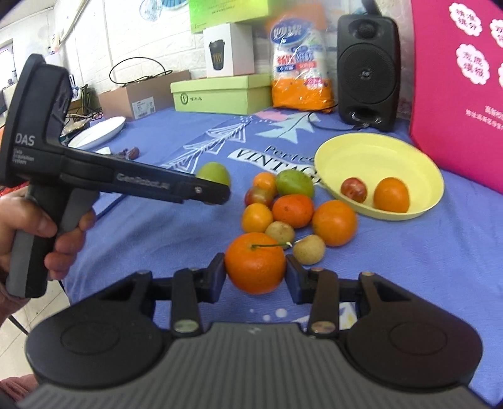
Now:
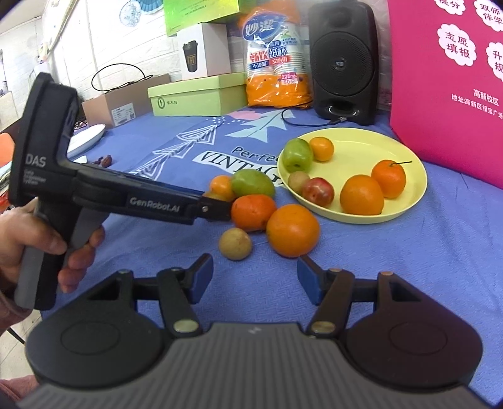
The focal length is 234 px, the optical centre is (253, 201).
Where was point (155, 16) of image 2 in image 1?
[177, 12]
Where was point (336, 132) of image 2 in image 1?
[362, 137]
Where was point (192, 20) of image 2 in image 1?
[219, 19]
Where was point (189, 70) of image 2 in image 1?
[215, 68]
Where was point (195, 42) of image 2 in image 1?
[222, 42]
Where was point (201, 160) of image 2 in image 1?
[237, 157]
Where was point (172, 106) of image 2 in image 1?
[195, 102]
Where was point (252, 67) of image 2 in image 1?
[279, 69]
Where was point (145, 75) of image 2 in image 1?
[165, 70]
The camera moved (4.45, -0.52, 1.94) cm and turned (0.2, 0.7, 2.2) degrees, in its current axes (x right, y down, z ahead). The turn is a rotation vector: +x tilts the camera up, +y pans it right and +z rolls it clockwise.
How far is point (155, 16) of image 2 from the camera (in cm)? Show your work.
In image 1: (177, 12)
Lens distortion: too large to triangulate
Depth ~ 58.3 cm
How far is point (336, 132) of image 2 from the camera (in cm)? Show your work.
In image 1: (362, 137)
Lens distortion: too large to triangulate
Depth ~ 32.5 cm
